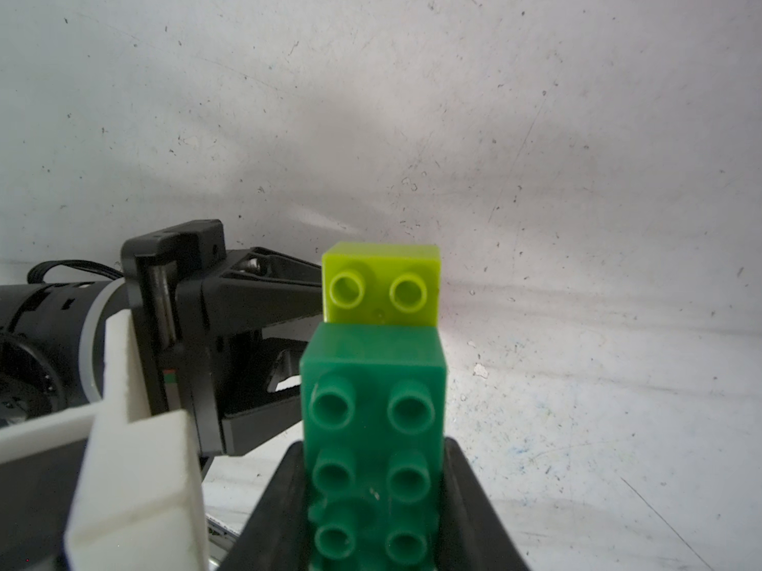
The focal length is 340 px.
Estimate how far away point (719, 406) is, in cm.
17.7
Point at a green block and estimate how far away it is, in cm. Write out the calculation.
Location: (379, 278)
Edge pixels: (322, 281), (439, 286)
Span in pixels = √((439 − 322)² + (286 − 281)²) = 117 px
True span ≈ 2.9 cm
Depth = focal length × true span ÷ span in pixels = 340 × 2.9 ÷ 117 = 8.4 cm
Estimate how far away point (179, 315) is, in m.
0.13
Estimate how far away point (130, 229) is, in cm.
21.3
